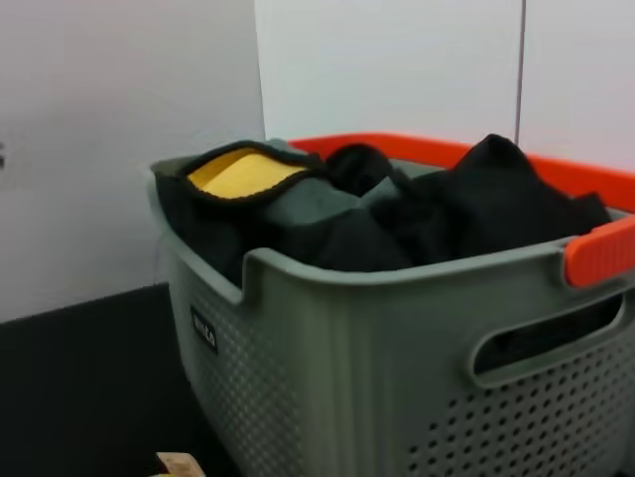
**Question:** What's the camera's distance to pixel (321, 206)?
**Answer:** Around 45 cm.

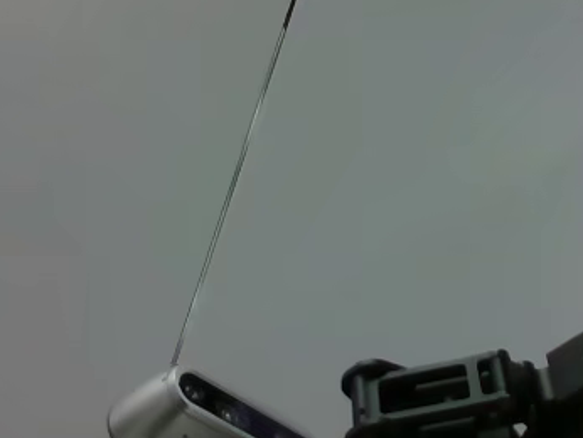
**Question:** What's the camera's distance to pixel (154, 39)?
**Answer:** Around 72 cm.

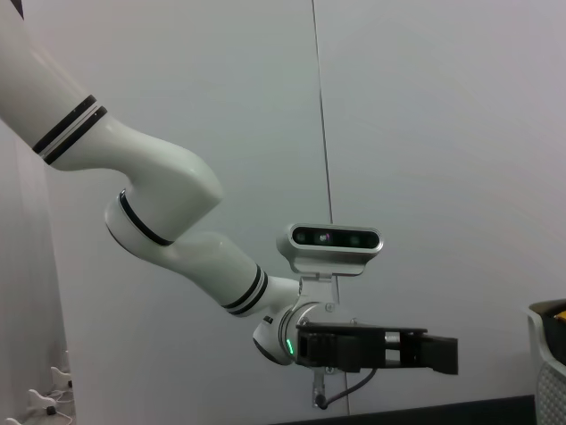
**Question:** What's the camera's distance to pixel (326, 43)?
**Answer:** Around 78 cm.

